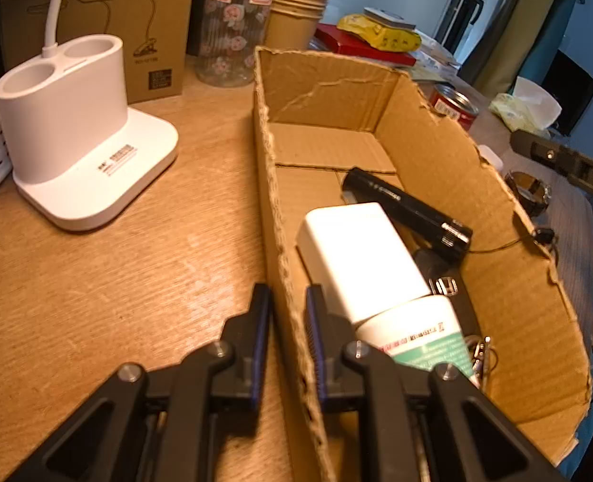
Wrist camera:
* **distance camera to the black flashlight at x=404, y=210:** 6.4 in
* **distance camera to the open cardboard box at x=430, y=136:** 7.1 in
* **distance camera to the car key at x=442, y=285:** 5.6 in
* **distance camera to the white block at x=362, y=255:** 5.1 in
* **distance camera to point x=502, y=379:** 4.6 in
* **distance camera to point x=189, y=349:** 4.5 in
